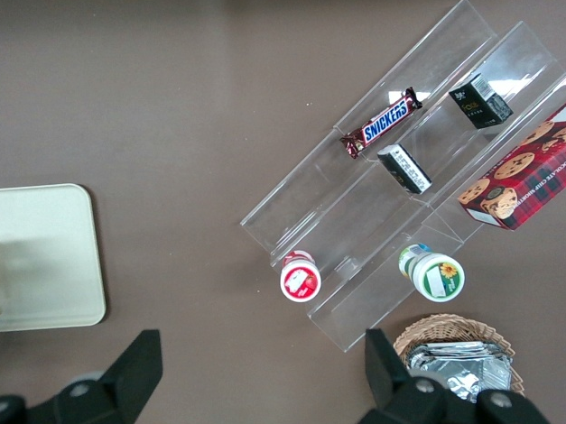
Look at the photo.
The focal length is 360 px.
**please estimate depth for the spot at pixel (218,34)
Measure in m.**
Approximately 0.592 m.

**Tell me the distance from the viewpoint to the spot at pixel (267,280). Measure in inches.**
Approximately 25.1 in.

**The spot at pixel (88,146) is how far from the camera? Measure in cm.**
Approximately 62.0 cm.

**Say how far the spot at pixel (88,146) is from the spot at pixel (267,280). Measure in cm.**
Approximately 38.5 cm.

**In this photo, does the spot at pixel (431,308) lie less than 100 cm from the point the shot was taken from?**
Yes.

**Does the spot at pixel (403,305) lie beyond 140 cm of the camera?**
No.

